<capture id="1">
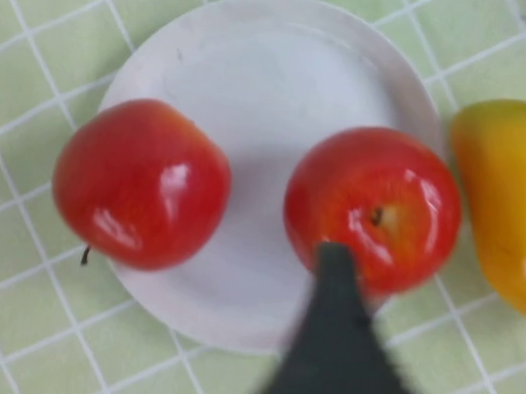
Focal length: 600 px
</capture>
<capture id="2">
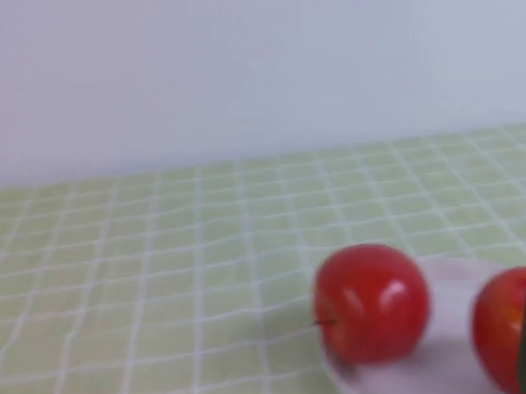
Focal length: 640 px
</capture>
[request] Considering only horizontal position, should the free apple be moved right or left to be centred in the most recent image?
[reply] left
